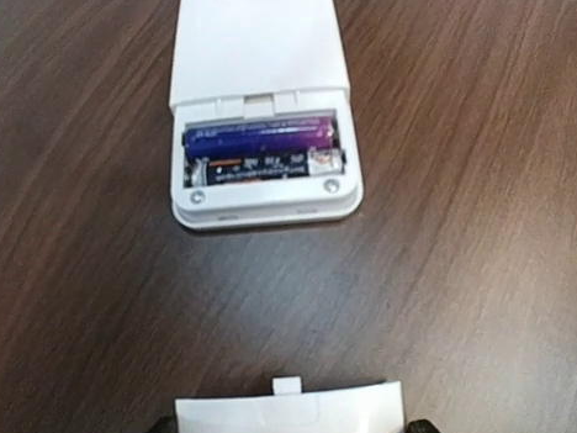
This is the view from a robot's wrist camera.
1. Is pixel (88, 73) less than 300 mm out from the lens? Answer yes or no.
yes
2. I want to know how far pixel (370, 255) is from the camera. Roughly is fine.
around 115 mm
3. Give the depth of pixel (387, 247) relative to the camera. Roughly is fine.
around 116 mm
4. Is pixel (158, 4) nearer to the camera than pixel (121, 353), or the other way round?
pixel (121, 353)
5. How far is it from pixel (121, 353) over to pixel (133, 117)? Roughly is fine.
around 80 mm
6. Who's closer to the camera, pixel (528, 280) or pixel (133, 117)?
pixel (528, 280)
7. Measure how far pixel (370, 255) and pixel (387, 247) are from each other. Roughly is fine.
around 6 mm
